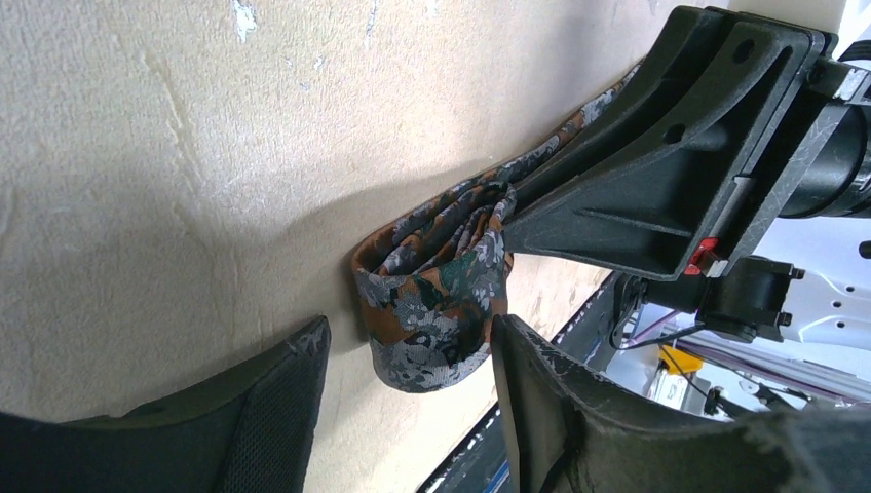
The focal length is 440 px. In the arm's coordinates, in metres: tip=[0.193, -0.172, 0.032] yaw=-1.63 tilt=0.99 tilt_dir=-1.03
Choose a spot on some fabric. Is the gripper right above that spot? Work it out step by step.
Fabric: pixel (449, 230)
Spot straight below the gripper: (418, 325)
Gap right in the picture ≈ 0.036 m
Gap up in the picture ≈ 0.021 m
Picture right, in the arm's axes = (cos(yaw), sin(yaw)) = (cos(-1.63), sin(-1.63)) = (-0.059, -0.998)
Picture up, in the arm's axes = (-sin(yaw), cos(yaw)) = (0.998, -0.059)
Move = gap right × picture right + gap up × picture up = 0.036 × (-0.059, -0.998) + 0.021 × (0.998, -0.059) = (0.019, -0.037) m
Goal = tip + move = (0.193, -0.172) + (0.019, -0.037) = (0.212, -0.209) m
Distance to move = √(0.019² + (-0.037)²) = 0.042 m
Lined up (within 0.02 m)? 0.042 ≥ 0.02, so no
